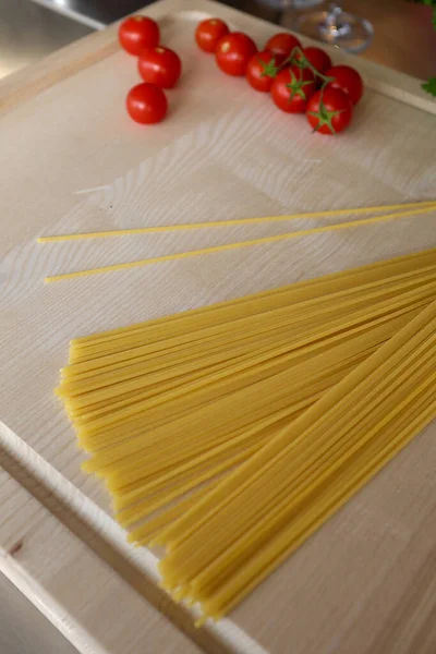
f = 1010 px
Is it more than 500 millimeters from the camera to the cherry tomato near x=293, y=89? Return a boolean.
True
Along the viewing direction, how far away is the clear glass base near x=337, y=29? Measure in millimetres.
850
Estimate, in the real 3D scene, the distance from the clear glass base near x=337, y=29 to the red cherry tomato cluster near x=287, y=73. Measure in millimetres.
168
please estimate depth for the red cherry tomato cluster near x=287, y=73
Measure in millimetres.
708
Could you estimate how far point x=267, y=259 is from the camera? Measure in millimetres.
636
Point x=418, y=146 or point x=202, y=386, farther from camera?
point x=418, y=146
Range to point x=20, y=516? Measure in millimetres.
530
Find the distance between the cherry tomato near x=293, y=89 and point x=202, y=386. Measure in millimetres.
244
